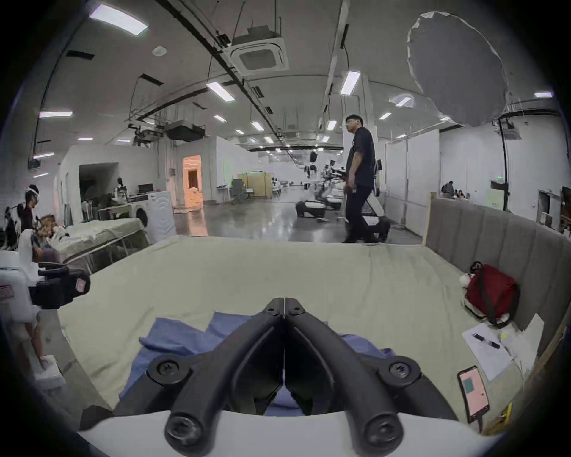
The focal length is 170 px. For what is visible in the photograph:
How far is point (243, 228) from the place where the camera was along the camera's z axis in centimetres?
330.9

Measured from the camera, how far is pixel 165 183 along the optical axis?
604.3cm

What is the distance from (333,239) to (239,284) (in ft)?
6.93

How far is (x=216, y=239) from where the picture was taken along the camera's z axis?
3.821 feet

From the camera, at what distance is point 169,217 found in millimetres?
2511

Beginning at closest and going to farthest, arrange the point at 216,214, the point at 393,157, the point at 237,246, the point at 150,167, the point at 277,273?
1. the point at 277,273
2. the point at 237,246
3. the point at 393,157
4. the point at 216,214
5. the point at 150,167

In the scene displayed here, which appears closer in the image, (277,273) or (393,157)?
(277,273)

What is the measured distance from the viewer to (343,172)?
217.7cm

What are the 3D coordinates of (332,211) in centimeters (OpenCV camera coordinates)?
(133.5, -48.7, 461.1)

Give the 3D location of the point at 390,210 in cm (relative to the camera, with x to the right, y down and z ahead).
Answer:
(239.6, -41.6, 337.0)

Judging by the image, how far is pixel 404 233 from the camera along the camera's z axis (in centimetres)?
257.8

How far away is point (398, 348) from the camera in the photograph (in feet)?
0.96

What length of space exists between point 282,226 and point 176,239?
2.31 metres

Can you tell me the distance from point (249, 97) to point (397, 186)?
4.75 meters

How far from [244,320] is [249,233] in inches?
102.54

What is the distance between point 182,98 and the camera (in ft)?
10.88

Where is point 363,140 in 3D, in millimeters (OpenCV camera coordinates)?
(843, -951, 1546)

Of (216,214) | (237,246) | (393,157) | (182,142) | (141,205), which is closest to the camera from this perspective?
(237,246)

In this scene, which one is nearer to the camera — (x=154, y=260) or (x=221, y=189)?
(x=154, y=260)

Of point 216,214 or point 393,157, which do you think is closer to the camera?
point 393,157

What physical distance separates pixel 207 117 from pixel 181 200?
4.33 metres

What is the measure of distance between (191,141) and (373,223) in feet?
25.67

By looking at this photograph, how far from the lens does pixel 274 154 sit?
24.176 feet
